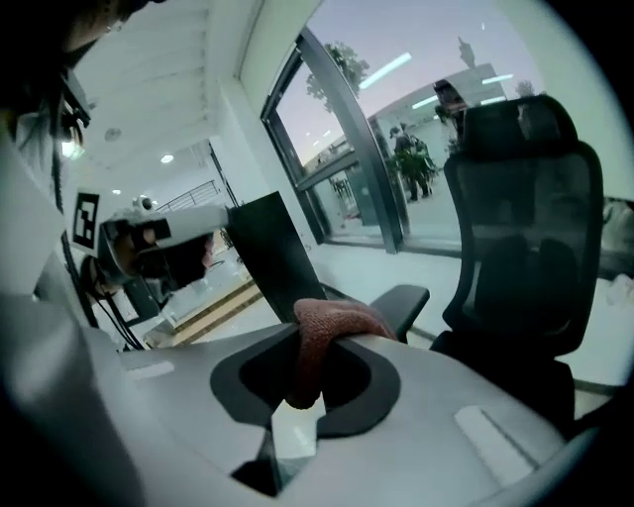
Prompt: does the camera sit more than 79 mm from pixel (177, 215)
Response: yes

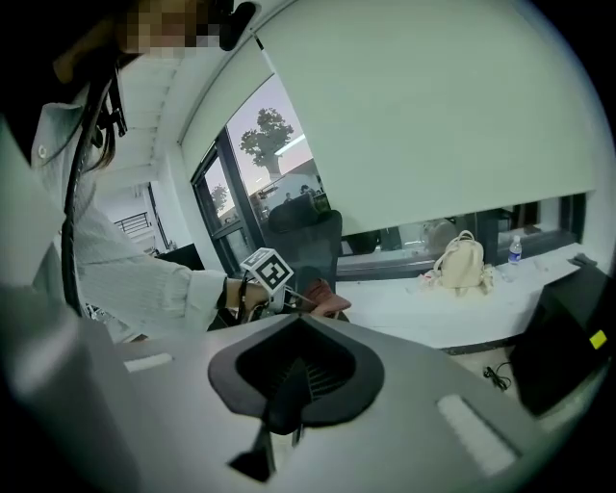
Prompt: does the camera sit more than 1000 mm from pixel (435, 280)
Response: no

